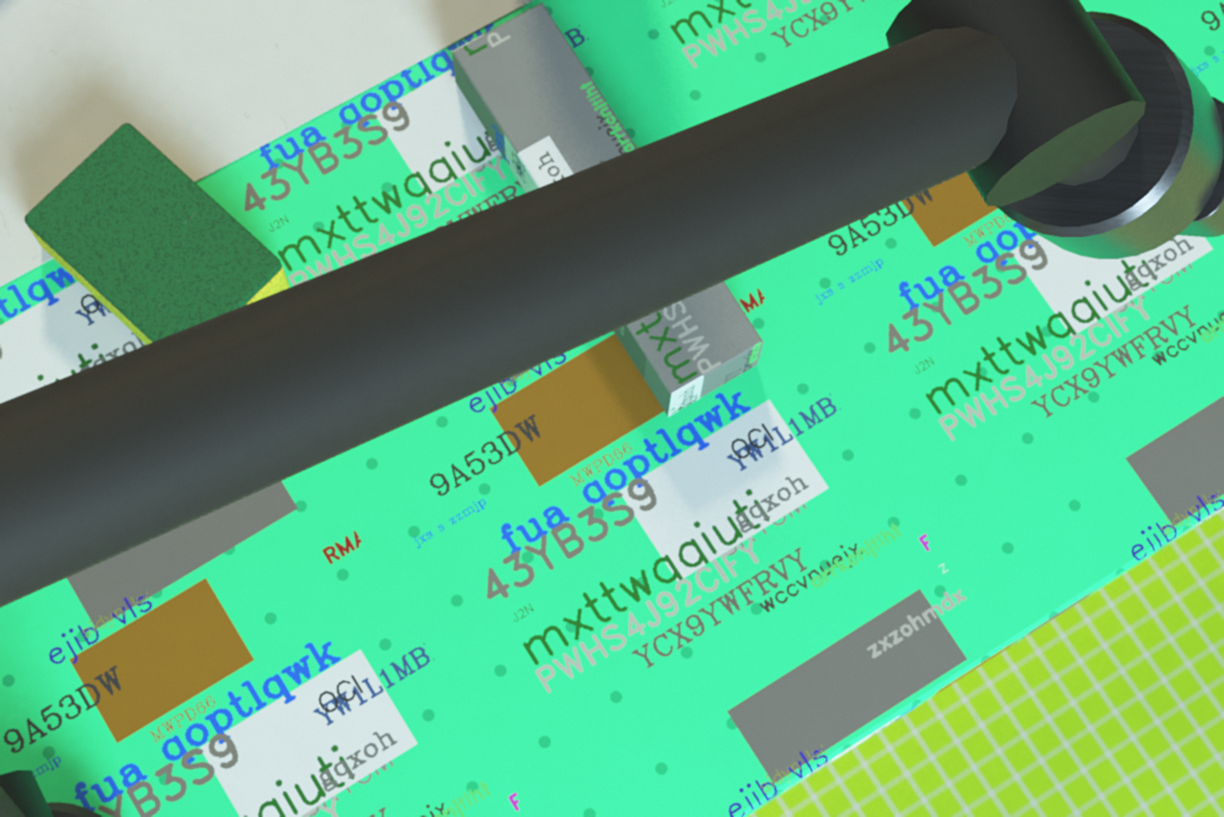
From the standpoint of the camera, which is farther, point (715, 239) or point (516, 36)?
point (516, 36)

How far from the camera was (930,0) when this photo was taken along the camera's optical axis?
64.9cm

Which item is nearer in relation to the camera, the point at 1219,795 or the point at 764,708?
the point at 764,708

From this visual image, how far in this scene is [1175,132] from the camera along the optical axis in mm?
713

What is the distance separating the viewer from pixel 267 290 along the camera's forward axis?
101.0 cm

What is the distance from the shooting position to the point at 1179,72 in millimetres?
716

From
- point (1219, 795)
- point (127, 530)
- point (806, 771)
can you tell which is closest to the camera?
point (127, 530)

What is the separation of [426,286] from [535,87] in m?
0.50

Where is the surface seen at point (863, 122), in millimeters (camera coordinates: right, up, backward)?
(68, 77, -608)

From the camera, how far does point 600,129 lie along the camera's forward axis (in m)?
1.02

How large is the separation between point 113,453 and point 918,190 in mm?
252

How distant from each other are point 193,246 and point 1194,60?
1.568ft

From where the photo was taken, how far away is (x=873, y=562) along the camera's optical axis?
3.299 feet

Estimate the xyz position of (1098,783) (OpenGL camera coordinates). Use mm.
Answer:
(369, -284, -1712)

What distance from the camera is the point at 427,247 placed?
546 millimetres

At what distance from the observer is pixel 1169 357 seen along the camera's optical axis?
1034mm

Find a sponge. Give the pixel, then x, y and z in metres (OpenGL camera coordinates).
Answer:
[151, 240], at (-0.205, 0.075, -1.003)

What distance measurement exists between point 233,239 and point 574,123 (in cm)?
16.1
